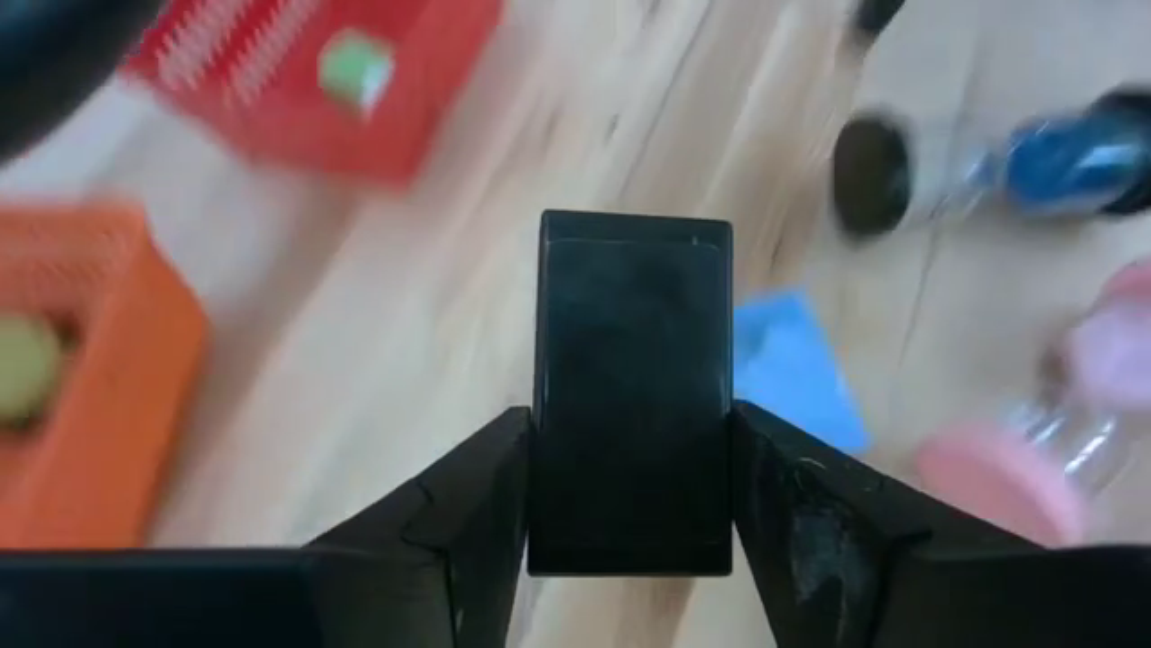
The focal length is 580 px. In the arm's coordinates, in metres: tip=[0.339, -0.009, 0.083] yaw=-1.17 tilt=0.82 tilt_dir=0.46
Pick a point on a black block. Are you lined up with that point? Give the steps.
Black block: at (633, 389)
Spot straight below the gripper: (633, 431)
Offset right in the picture: about 0.000 m
Offset up in the picture: about 0.003 m
Picture right, in the arm's axes = (cos(yaw), sin(yaw)) = (cos(-1.17), sin(-1.17)) = (0.390, -0.921)
Picture up, in the arm's axes = (-sin(yaw), cos(yaw)) = (0.921, 0.390)
Move = offset right * picture right + offset up * picture up = 0.000 * (0.390, -0.921) + 0.003 * (0.921, 0.390) = (0.003, 0.001) m
New position = tip + move = (0.339, -0.009) + (0.003, 0.001) = (0.342, -0.008) m
Length of the move = sqrt(0.003^2 + 0.001^2) = 0.003 m
Lined up (within 0.02 m)? 0.003 < 0.02, so yes
